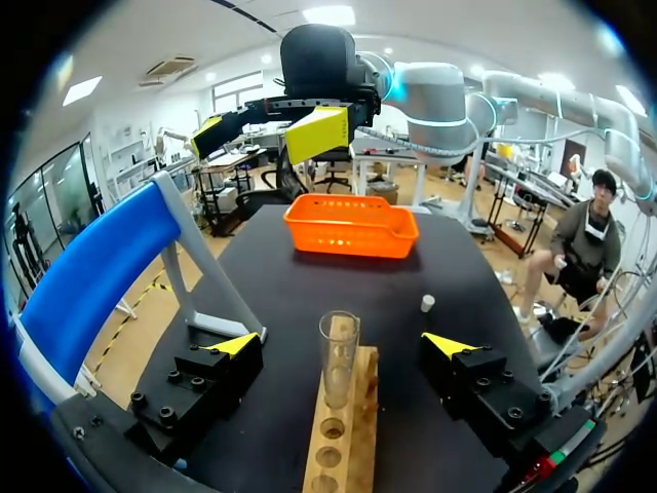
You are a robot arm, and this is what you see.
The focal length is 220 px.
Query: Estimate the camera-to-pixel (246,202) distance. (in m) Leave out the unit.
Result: 1.314
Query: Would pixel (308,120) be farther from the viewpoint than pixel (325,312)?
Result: no
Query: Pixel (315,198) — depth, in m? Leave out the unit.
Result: 0.561
